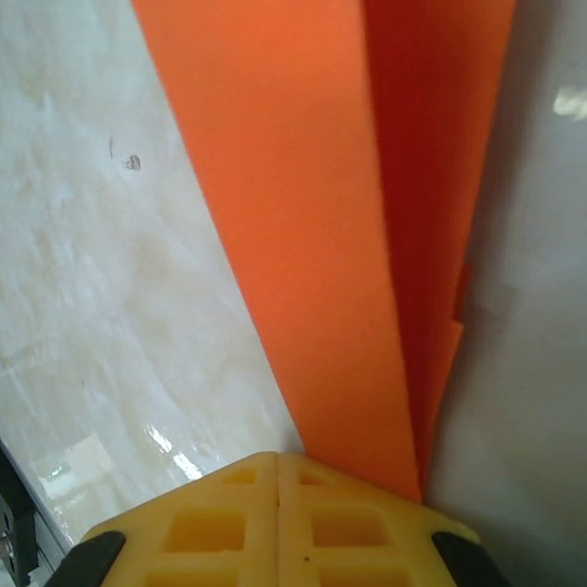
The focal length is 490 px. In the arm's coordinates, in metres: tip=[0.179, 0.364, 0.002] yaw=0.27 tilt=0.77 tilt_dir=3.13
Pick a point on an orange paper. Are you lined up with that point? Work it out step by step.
Orange paper: pixel (305, 214)
Going straight down, the gripper lands at: (285, 477)
Offset right in the picture: about 0.013 m
Offset up in the picture: about 0.052 m
Picture right, in the arm's axes = (cos(yaw), sin(yaw)) = (cos(0.27), sin(0.27)) = (0.964, 0.267)
Picture up, in the arm's axes = (-sin(yaw), cos(yaw)) = (-0.267, 0.964)
Move = offset right * picture right + offset up * picture up = 0.013 * (0.964, 0.267) + 0.052 * (-0.267, 0.964) = (-0.001, 0.054) m
Goal = tip + move = (0.179, 0.364) + (-0.001, 0.054) = (0.178, 0.418) m
Distance to move = sqrt((-0.001)^2 + 0.054^2) = 0.054 m
Lined up (within 0.02 m)? 0.054 >= 0.02, so no
